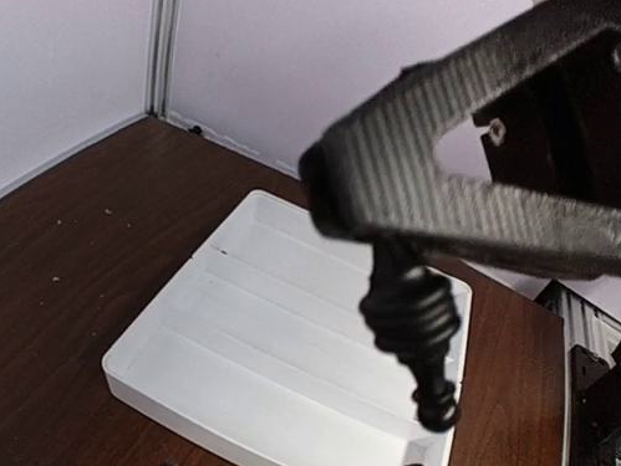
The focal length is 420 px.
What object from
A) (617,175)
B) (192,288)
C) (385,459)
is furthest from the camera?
(192,288)

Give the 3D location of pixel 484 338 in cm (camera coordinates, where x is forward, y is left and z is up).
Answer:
(44.3, -20.1, -11.8)

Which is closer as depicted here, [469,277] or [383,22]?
[383,22]

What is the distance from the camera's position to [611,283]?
0.524 meters

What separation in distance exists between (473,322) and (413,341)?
1.457ft

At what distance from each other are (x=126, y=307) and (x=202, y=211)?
16.2 cm

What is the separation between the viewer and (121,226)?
0.431 metres

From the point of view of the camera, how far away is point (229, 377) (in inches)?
12.93

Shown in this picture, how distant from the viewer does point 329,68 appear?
1.795 feet

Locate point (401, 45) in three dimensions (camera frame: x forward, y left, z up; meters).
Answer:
(0.491, -0.116, 0.239)

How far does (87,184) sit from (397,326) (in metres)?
0.507

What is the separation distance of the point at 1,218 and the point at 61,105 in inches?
7.22

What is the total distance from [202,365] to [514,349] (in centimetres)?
35.2

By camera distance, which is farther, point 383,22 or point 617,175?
point 383,22

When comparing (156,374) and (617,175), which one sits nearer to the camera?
(617,175)

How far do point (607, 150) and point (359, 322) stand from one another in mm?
356

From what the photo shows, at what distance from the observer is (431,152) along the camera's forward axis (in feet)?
0.189

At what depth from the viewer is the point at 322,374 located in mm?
354

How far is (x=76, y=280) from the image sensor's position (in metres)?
0.362

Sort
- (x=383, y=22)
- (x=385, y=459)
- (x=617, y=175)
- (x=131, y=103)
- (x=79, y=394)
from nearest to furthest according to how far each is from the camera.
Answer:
1. (x=617, y=175)
2. (x=79, y=394)
3. (x=385, y=459)
4. (x=383, y=22)
5. (x=131, y=103)

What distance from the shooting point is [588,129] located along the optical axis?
7.4 centimetres

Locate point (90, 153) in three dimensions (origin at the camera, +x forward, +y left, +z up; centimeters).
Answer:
(52.1, 30.3, 11.6)

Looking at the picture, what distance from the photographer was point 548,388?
0.409 metres
